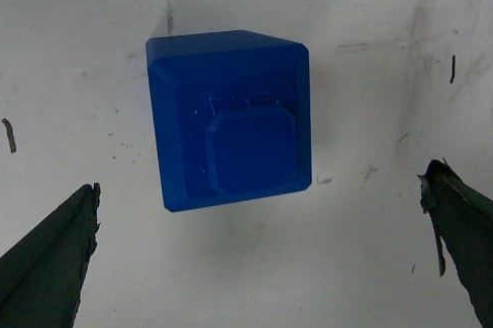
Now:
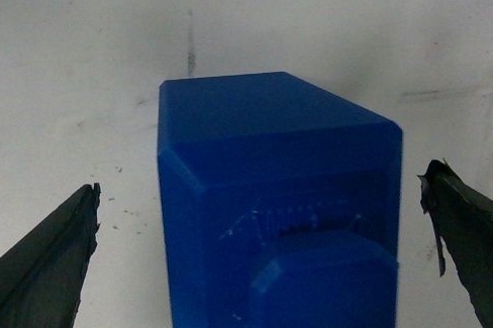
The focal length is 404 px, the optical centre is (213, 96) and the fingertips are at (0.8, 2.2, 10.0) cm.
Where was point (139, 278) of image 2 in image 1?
[135, 198]
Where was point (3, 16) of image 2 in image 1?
out of view
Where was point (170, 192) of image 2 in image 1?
[155, 90]
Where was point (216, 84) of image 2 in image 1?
[189, 36]
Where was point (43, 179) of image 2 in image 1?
[56, 119]
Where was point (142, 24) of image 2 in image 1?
out of view
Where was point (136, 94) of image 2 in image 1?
[128, 50]
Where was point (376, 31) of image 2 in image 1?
out of view
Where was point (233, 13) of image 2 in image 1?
out of view
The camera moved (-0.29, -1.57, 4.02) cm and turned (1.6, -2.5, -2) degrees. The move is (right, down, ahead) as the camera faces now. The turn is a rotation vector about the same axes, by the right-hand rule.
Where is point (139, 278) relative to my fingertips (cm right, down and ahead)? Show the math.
Same point in image 1: (135, 198)
Lens distortion: small
With the camera's turn undone = (135, 198) rotated by (-1.6, 2.5, 2) degrees = (149, 207)
Disparity in y = 207 - 278 = -71 px
Pixels from centre = 207 - 96 = 111 px
Depth = (focal length * move down - pixels from centre * move ahead) / disparity = (404 * (-1.57) - 111 * 4.02) / (-71) = (-634.28 - 446.22) / (-71) = -1080.5 / (-71) = 15.2 cm
Right of the camera = (x - centre x) * depth / focal length = (139 - 213) * 15.2 / 404 = -2.8 cm
Down from the camera = (y - centre y) * depth / focal length = (278 - 96) * 15.2 / 404 = 6.8 cm
From the fingertips = (right, down, depth) - fingertips = (-2.8, 6.8, 15.2) - (0.8, 2.2, 10.0) = (-3.6, 4.6, 5.2) cm
Between the fingers? no
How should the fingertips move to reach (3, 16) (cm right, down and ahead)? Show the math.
Same point in image 1: out of view, so can't triangulate
Depth: about 12.7 cm
Right of the camera = (x - centre x) * depth / focal length = (3 - 213) * 12.7 / 404 = -6.6 cm
Down from the camera = (y - centre y) * depth / focal length = (16 - 96) * 12.7 / 404 = -2.5 cm
From the fingertips = (right, down, depth) - fingertips = (-6.6, -2.5, 12.7) - (0.8, 2.2, 10.0) = (-7.4, -4.7, 2.7) cm
Between the fingers? no
